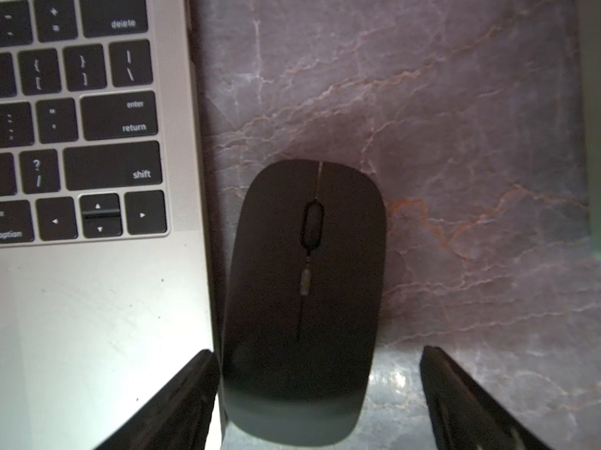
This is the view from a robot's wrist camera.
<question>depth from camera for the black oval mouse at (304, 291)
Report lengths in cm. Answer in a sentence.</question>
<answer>The distance between the lens and the black oval mouse at (304, 291) is 9.3 centimeters.</answer>
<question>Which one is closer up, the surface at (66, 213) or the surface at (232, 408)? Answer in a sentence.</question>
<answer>For the surface at (66, 213) versus the surface at (232, 408), closer to the camera is the surface at (232, 408).</answer>
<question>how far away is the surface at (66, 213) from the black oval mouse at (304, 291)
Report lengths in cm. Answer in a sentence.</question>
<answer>Measured in 3D, the distance from the black oval mouse at (304, 291) to the surface at (66, 213) is 10.8 centimeters.</answer>
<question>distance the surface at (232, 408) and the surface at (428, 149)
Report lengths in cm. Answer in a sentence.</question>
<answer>The actual distance between the surface at (232, 408) and the surface at (428, 149) is close to 12.2 centimeters.</answer>
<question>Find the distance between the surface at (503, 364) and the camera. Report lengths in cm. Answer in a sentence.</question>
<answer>The range from the camera to the surface at (503, 364) is 10.7 centimeters.</answer>
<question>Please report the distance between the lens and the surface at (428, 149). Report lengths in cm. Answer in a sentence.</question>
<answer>The camera is separated from the surface at (428, 149) by 10.4 centimeters.</answer>
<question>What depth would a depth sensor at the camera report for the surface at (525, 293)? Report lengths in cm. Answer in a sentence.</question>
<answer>The range from the camera to the surface at (525, 293) is 10.4 centimeters.</answer>
